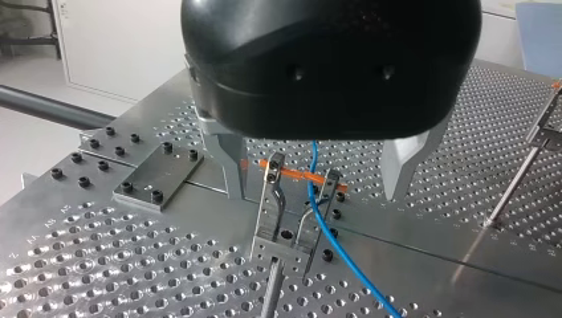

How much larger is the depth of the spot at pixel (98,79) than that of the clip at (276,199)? 164.2 centimeters
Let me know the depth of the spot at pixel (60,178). 39.1 centimeters
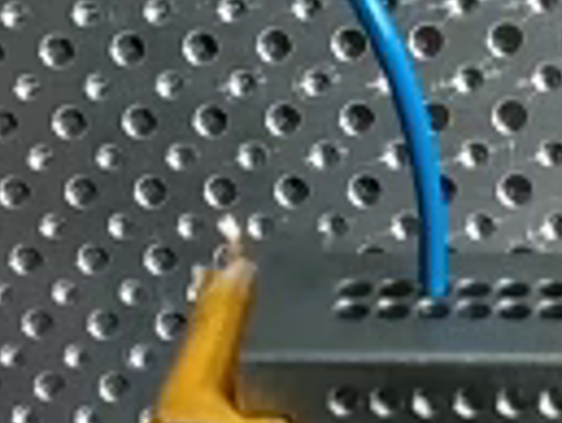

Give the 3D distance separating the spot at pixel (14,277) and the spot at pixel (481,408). 28.2 centimeters
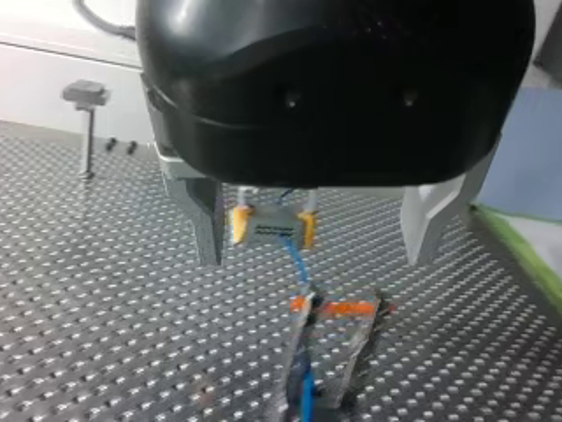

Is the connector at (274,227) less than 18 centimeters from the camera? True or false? False
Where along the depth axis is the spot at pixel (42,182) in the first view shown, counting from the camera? 38.3 centimeters
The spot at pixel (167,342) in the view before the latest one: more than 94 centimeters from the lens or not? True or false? False
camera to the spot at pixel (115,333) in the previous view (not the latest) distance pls 38.5 centimeters
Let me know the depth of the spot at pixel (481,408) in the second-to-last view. 12.0 centimeters
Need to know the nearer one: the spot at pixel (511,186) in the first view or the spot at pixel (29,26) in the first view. The spot at pixel (511,186) in the first view
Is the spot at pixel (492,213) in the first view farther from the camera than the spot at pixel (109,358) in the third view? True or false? True
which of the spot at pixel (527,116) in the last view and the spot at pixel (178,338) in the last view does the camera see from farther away The spot at pixel (527,116) in the last view
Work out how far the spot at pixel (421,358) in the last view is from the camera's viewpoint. 44.7 centimeters
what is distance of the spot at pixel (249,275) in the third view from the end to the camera 33.7 centimeters
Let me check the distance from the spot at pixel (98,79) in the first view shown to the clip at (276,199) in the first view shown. 189.6 centimeters
